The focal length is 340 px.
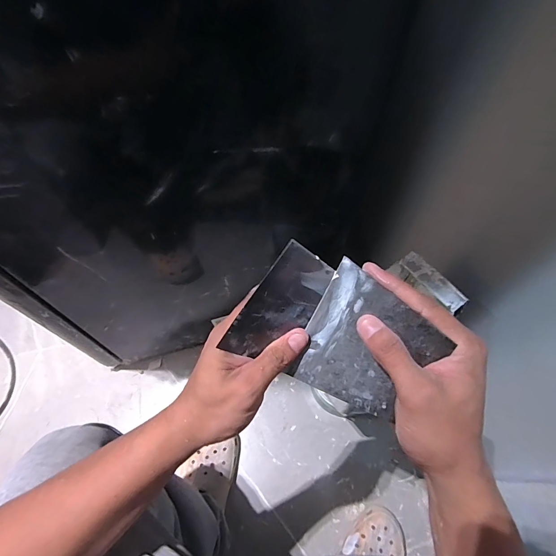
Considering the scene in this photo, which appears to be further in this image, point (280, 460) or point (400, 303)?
point (280, 460)

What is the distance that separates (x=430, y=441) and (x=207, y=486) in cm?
58.4

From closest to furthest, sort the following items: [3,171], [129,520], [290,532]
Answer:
1. [129,520]
2. [3,171]
3. [290,532]

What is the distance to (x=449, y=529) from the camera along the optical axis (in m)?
0.240

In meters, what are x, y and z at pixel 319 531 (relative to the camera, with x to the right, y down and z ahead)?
(0.087, 0.524, 0.708)

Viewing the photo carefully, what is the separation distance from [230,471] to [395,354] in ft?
2.119

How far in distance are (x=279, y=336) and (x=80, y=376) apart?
786 millimetres

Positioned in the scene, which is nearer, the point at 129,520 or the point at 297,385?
the point at 129,520

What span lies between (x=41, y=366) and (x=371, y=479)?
84.8 centimetres

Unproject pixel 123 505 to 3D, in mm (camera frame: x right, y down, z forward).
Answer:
(-120, 176, 265)

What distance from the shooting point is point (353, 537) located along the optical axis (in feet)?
2.185

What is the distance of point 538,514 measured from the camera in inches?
16.25

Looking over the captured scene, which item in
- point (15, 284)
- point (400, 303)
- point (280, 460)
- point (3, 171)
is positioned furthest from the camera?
point (280, 460)

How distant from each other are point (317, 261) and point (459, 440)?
5.96 inches

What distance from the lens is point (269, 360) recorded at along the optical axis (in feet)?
0.878

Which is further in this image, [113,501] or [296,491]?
[296,491]

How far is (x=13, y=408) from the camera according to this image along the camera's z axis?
821 mm

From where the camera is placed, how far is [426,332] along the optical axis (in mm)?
247

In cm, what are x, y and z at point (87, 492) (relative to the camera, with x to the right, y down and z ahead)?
(-14.6, 16.3, 26.1)

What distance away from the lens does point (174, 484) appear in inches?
21.83

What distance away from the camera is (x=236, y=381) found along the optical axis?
256mm

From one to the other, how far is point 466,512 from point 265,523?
61.6 cm

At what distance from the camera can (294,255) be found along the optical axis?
239 millimetres
